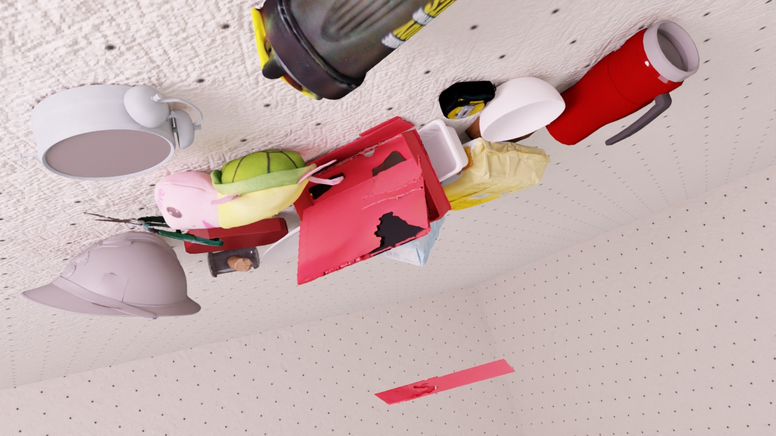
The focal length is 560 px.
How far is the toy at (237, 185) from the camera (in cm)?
71.6
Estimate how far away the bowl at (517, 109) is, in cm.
74.5
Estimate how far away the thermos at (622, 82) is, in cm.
74.1
